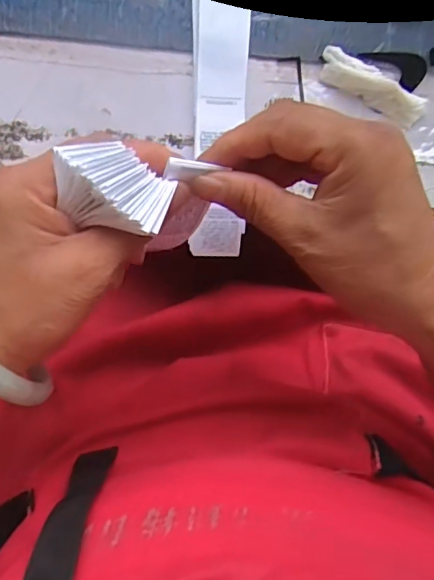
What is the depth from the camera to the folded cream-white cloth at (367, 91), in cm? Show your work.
Opposite edges: (322, 54), (424, 113)
Physical size across the line of sight ≈ 7.6 cm
Size in pixels = √((424 − 322)² + (113 − 54)²) = 118 px
Focal length ≈ 510 px
Distance from the camera = focal length × physical size / size in pixels = 510 × 7.6 / 118 = 32.8 cm
